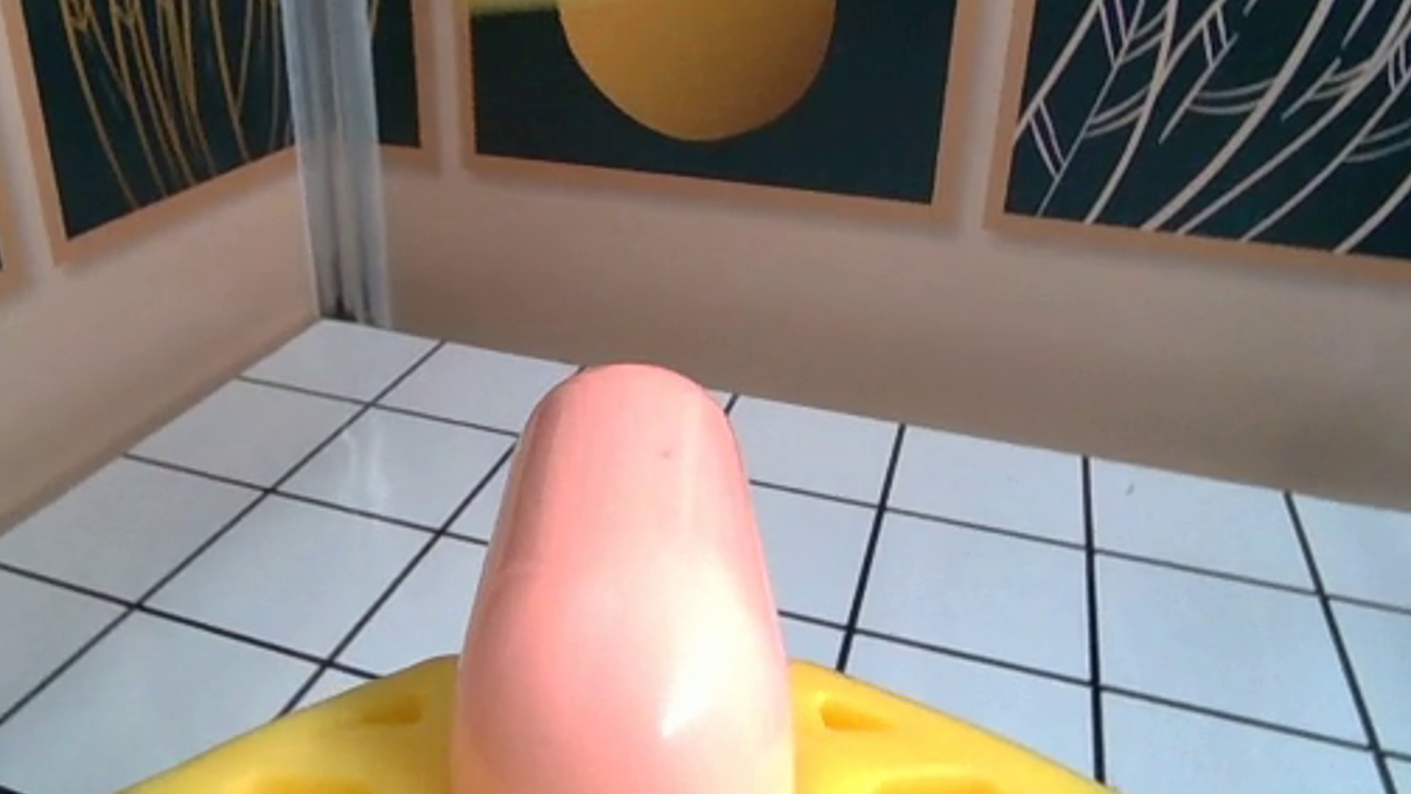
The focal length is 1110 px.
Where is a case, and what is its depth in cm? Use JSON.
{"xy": [626, 534], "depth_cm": 7.3}
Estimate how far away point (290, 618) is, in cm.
48.6
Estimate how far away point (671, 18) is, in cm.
68.8
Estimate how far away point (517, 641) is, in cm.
6.7
